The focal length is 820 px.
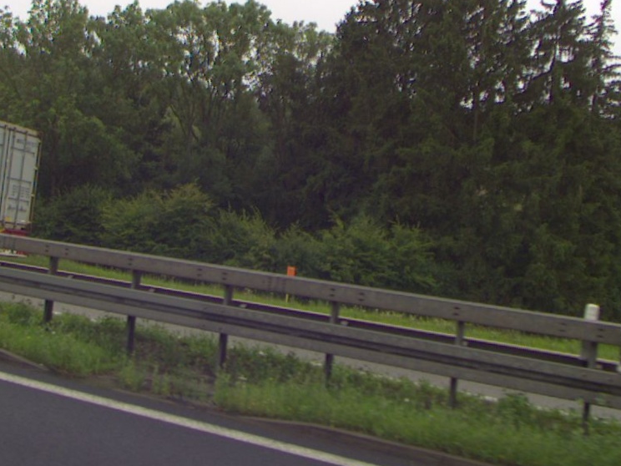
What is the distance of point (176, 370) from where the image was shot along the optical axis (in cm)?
976

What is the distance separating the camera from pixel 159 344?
10.6 m

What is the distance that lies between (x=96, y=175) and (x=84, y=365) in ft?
163

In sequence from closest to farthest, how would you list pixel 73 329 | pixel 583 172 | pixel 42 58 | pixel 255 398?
pixel 255 398
pixel 73 329
pixel 583 172
pixel 42 58

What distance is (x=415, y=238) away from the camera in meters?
43.3

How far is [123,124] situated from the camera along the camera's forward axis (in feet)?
195

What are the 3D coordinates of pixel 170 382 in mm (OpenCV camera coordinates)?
(-1485, 1522, 8567)

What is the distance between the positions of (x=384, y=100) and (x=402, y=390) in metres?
42.4

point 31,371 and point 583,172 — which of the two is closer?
point 31,371

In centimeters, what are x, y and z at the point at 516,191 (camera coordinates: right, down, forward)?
(1042, -202, 4428)

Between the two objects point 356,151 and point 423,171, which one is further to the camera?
point 356,151

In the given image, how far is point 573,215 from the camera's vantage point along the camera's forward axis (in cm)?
4469

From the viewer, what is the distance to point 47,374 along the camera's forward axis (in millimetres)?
8916

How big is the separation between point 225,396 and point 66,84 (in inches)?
1759

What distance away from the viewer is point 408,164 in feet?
164

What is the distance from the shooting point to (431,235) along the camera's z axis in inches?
1819

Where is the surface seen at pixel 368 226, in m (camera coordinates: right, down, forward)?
(2.77, -0.28, 41.88)

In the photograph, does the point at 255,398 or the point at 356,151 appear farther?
the point at 356,151

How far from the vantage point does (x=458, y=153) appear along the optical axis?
44.0 m

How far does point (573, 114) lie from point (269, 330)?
3978 cm

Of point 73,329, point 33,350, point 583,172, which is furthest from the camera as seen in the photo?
point 583,172

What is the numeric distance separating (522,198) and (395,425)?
3813 centimetres

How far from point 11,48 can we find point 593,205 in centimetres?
3566
